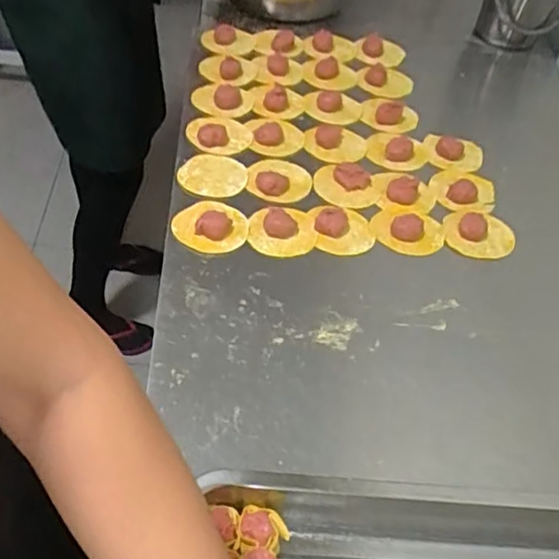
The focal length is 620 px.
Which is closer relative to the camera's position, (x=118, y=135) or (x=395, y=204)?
(x=395, y=204)

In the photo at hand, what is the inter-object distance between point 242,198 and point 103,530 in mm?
522

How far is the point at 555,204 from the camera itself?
2.621 feet

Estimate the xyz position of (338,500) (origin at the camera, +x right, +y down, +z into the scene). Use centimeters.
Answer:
(4.8, 17.9, 48.8)

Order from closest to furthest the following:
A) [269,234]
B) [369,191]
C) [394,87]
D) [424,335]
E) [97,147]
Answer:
[424,335] → [269,234] → [369,191] → [394,87] → [97,147]

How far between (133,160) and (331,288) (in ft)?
2.216

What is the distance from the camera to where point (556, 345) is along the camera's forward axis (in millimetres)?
657

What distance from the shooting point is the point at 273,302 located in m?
0.643

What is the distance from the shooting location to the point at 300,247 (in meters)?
0.705

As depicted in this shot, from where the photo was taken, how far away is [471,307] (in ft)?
2.211

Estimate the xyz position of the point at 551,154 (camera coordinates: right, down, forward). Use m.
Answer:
(0.361, -0.164, 0.875)

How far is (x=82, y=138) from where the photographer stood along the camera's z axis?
1184 mm

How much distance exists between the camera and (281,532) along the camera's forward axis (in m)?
0.456

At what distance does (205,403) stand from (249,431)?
0.160 feet

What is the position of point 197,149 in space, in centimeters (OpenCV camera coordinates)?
(-10.7, -16.6, 80.8)

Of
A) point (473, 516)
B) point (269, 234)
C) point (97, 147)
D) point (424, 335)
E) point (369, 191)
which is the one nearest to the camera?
point (473, 516)

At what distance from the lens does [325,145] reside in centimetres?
84.6

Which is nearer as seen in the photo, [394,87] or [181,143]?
[181,143]

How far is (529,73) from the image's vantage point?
3.267 feet

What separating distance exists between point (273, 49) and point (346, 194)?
319 mm

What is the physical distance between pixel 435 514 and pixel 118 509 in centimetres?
32.4

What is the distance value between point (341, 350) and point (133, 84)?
0.851 m

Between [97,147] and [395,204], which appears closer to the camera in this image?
[395,204]
